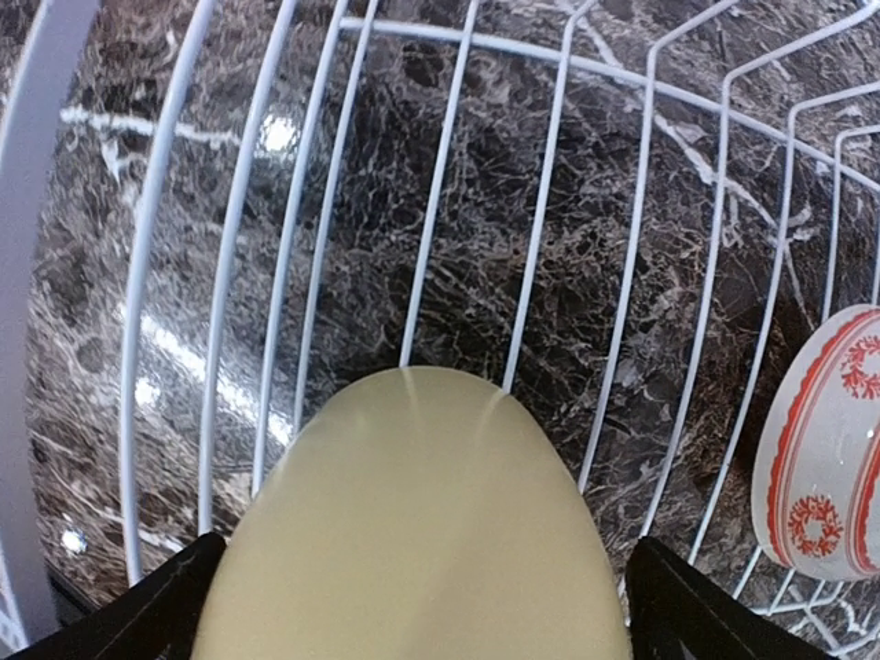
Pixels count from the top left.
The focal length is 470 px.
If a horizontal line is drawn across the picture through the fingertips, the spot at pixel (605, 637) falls below it.
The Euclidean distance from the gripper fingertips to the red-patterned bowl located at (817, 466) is 4.9 in.
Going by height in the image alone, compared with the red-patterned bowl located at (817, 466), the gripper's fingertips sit lower.
